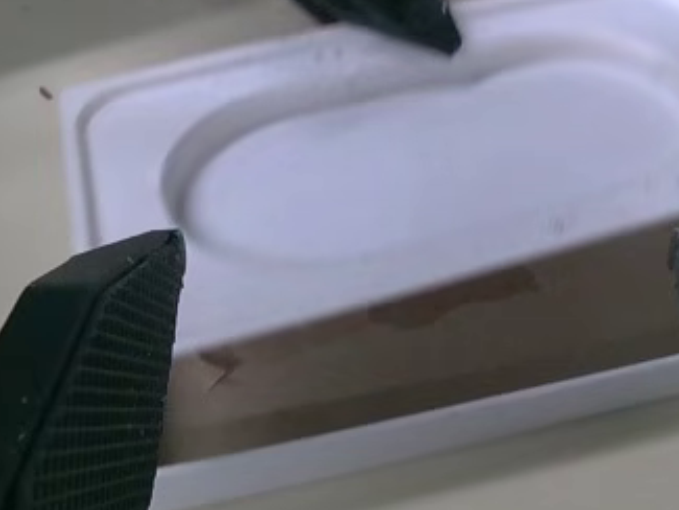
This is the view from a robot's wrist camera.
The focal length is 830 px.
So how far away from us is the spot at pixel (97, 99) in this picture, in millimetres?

213

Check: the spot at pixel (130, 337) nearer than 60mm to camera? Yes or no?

No.

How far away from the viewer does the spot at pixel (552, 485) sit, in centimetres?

18.3

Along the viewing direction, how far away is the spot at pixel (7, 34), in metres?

0.293

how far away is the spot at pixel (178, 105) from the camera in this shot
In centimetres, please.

20.4

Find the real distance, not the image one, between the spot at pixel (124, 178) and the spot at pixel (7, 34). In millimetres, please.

135

